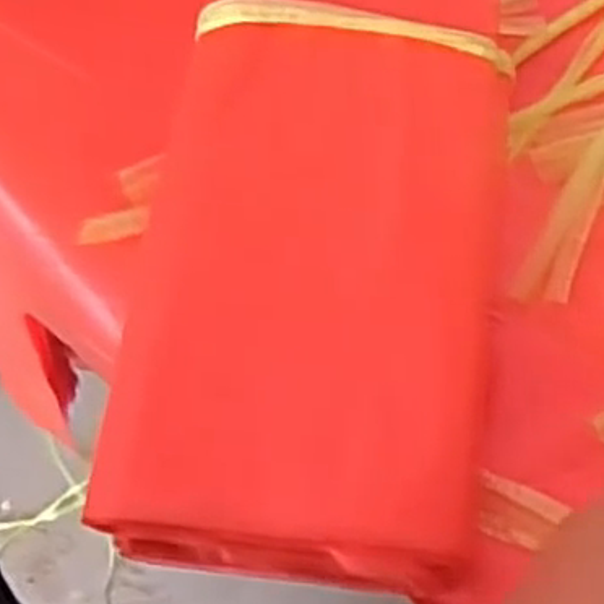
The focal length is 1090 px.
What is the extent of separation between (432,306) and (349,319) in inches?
1.12

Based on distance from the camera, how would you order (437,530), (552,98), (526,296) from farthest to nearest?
1. (552,98)
2. (526,296)
3. (437,530)

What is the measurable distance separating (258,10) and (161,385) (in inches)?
5.73

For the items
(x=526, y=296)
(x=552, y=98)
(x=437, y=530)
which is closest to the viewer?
(x=437, y=530)

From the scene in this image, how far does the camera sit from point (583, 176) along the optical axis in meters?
0.410

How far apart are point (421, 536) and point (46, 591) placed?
1.702 ft

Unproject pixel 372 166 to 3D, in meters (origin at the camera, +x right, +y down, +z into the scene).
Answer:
(0.024, -0.047, 0.372)

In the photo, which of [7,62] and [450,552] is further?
[7,62]

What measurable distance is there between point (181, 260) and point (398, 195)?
0.250 ft

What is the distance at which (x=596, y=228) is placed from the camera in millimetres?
407

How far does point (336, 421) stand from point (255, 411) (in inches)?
1.00

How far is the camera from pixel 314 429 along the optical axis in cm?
33.9

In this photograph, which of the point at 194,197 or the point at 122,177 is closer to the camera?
the point at 194,197

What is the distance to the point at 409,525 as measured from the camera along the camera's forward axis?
33.5 cm

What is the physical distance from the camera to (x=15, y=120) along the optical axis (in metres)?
0.430

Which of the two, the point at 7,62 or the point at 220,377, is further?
the point at 7,62

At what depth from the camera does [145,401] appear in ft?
1.143

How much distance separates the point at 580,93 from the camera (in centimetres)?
44.0

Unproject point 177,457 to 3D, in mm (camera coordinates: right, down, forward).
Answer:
(-38, 47, 339)

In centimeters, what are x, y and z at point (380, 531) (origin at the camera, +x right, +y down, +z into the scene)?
(2.4, 7.0, 33.3)

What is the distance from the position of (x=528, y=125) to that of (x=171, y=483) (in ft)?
0.681

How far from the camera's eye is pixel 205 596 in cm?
80.0

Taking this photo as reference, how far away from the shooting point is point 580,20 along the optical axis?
449 millimetres
